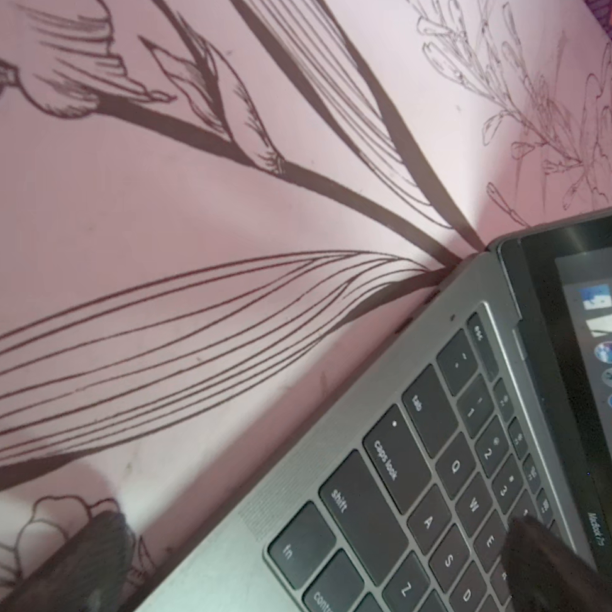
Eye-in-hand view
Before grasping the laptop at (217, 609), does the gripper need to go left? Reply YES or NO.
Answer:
YES
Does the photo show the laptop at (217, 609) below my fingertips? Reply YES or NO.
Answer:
YES
